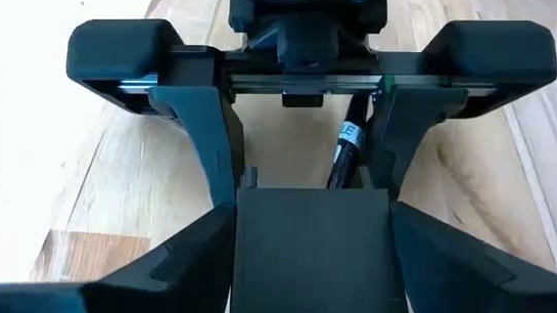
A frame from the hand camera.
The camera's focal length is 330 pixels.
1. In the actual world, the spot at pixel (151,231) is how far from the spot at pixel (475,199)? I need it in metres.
0.169m
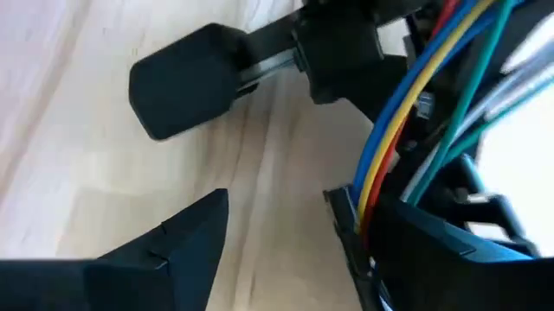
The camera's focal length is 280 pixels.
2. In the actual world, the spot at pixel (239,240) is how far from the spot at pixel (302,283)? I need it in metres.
0.033m
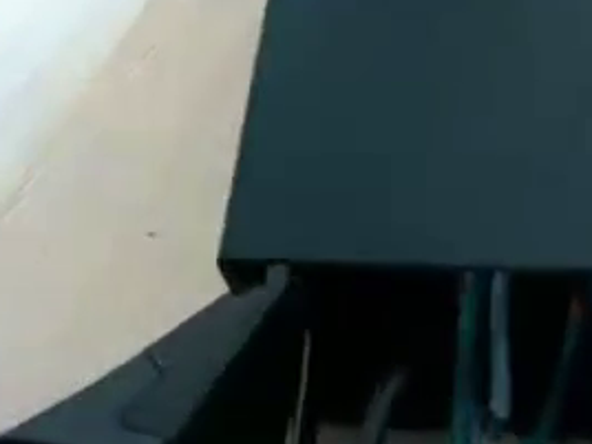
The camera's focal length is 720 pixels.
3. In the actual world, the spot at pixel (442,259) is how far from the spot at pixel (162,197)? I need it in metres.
0.094m
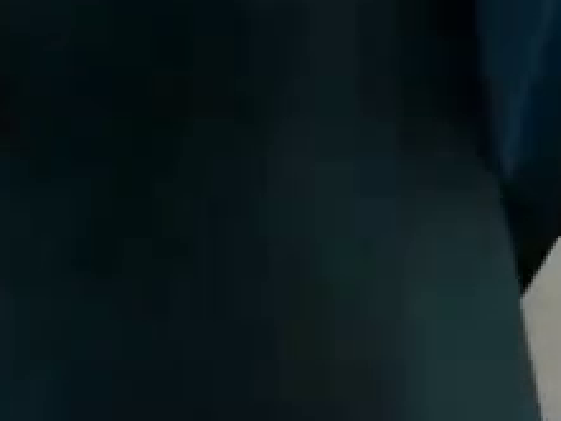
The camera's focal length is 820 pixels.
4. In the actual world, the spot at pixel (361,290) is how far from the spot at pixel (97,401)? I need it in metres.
0.024m
